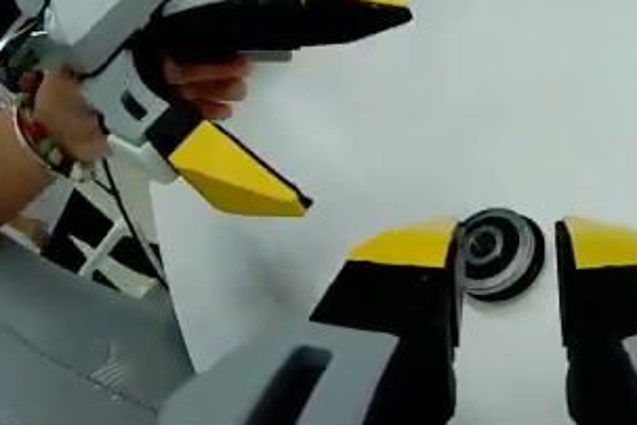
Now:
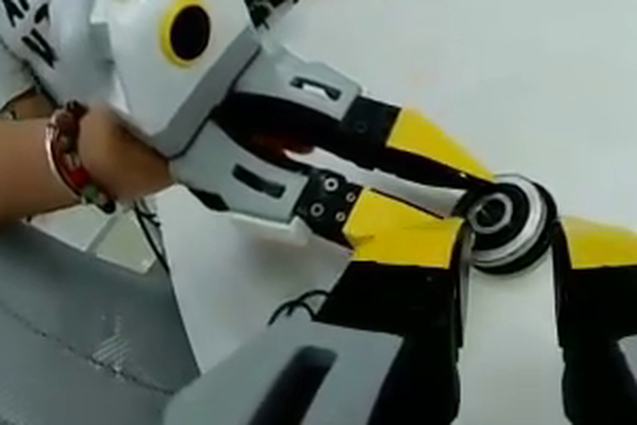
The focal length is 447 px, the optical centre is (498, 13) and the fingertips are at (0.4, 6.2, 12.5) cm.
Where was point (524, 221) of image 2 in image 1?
[515, 253]
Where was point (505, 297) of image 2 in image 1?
[498, 324]
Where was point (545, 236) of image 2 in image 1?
[535, 267]
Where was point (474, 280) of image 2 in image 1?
[467, 305]
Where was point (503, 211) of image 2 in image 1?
[494, 243]
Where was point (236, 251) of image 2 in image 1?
[239, 278]
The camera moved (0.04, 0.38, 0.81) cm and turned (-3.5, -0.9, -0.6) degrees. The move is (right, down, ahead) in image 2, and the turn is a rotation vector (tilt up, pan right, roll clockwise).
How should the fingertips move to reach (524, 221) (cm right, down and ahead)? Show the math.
Same point in image 1: (515, 253)
Lens distortion: too large to triangulate
Depth by eye ≈ 15.5 cm
Right of the camera ≈ 1.0 cm
Down from the camera ≈ 7.8 cm
From the fingertips = (right, down, depth) − fingertips = (1.0, 7.8, 15.5) − (0.4, 6.2, 12.5) = (0.6, 1.6, 3.0) cm
Would closing now pinch that exact spot? no
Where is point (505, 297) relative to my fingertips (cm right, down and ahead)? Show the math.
Same point in image 1: (498, 324)
Lens distortion: too large to triangulate
Depth by eye ≈ 14.9 cm
Right of the camera ≈ 0.3 cm
Down from the camera ≈ 11.1 cm
From the fingertips = (right, down, depth) − fingertips = (0.3, 11.1, 14.9) − (0.4, 6.2, 12.5) = (-0.1, 4.9, 2.4) cm
Would closing now pinch that exact spot? no
